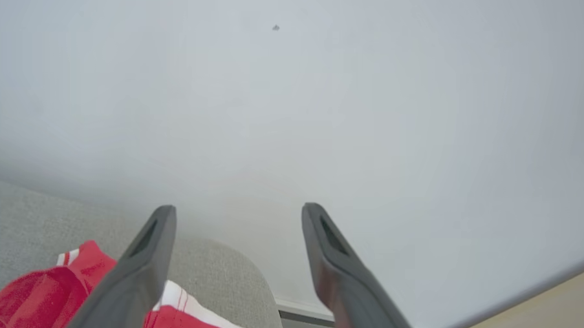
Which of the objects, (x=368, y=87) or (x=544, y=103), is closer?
(x=368, y=87)

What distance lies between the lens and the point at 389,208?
1.775 feet

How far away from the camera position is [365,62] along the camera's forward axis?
38.6cm

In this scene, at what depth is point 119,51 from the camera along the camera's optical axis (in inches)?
12.27

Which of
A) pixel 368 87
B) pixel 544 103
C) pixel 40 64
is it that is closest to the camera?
pixel 40 64

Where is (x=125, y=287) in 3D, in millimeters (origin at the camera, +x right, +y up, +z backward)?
(-40, -30, -68)

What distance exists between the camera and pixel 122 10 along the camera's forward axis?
295mm

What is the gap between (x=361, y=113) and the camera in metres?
0.421

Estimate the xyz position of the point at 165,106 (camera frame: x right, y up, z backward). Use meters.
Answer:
(-0.140, 0.065, -0.348)

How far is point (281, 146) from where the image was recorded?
405mm

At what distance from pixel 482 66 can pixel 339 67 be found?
0.189 metres

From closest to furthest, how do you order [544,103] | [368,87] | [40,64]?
[40,64]
[368,87]
[544,103]

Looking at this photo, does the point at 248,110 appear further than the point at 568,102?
No

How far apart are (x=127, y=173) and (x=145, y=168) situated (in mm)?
24

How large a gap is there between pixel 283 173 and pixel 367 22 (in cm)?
19.4

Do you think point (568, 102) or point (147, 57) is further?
point (568, 102)

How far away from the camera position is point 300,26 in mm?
339

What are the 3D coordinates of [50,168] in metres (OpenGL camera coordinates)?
(-0.298, -0.002, -0.355)

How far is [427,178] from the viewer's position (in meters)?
0.521

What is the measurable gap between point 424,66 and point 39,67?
0.428 m

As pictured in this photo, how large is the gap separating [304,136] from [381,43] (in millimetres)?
130

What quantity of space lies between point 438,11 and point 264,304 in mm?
373

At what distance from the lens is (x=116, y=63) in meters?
0.316
